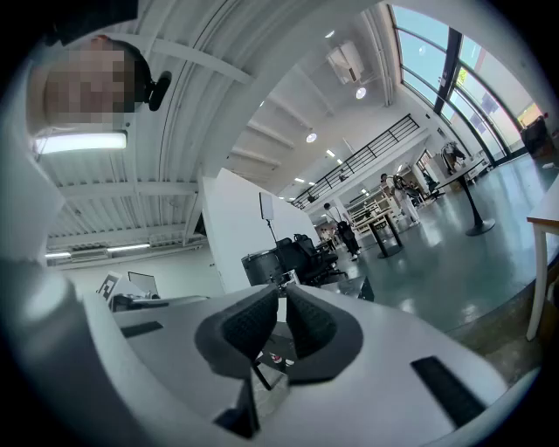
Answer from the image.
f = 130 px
I need to know which is nearer the camera, point x=319, y=260 or point x=231, y=185.
a: point x=231, y=185
b: point x=319, y=260
b
Can you tell how far point x=294, y=170 is from the camera?
a: 31.3 m
b: 15.9 m
c: 8.1 m
d: 4.1 m
c
What is the distance between the camera and point x=227, y=165?
a: 2.3 m
b: 6.6 m
c: 3.9 m
d: 11.1 m
b
What's the z-distance of point x=267, y=137 from the camera?
a: 6.1 m
b: 3.9 m
a
Could you tell me how far apart point x=382, y=121 and point x=267, y=137 really are?
a: 17.2 m
b: 9.9 m
c: 5.6 m
c
